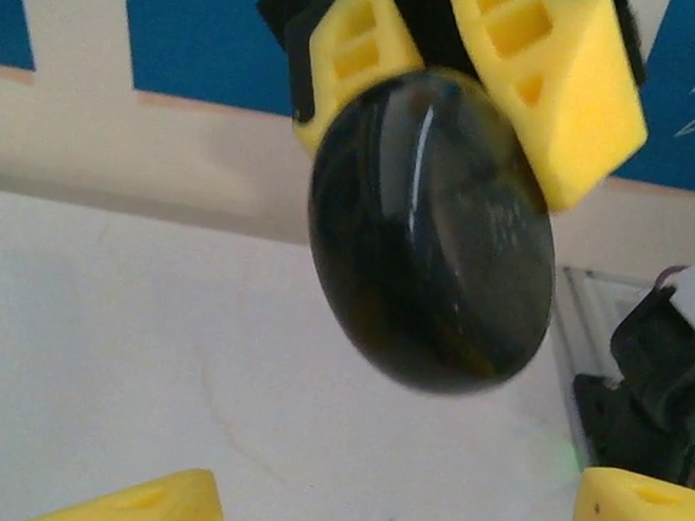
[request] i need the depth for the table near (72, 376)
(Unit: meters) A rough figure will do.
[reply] 0.46 meters
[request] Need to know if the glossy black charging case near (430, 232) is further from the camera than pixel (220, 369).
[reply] no
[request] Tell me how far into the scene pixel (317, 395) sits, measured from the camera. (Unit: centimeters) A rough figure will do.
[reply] 46 centimeters
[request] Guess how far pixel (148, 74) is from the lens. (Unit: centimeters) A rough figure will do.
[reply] 65 centimeters
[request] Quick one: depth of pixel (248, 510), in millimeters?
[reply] 370 millimeters
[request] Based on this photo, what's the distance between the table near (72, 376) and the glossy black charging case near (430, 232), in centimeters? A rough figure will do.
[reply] 46 centimeters
